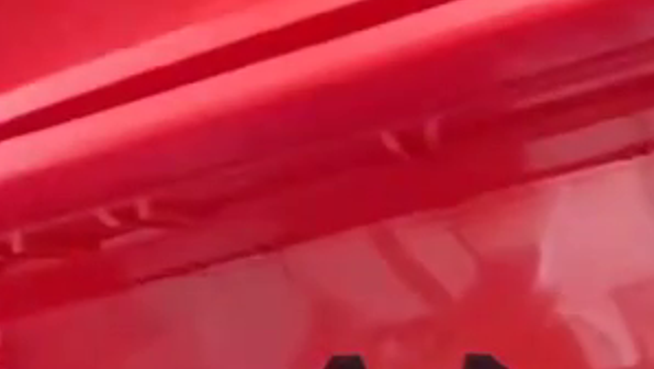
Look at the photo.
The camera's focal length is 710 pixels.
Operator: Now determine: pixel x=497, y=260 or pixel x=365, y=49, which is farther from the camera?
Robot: Pixel x=497, y=260.
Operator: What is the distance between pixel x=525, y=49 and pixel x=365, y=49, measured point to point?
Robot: 2.0cm.
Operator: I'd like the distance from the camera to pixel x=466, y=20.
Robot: 8.1cm.
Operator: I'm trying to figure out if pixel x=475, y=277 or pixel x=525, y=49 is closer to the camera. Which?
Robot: Pixel x=525, y=49.
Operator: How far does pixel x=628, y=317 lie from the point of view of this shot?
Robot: 16.5cm.
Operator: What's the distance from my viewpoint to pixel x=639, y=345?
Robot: 16.4cm.
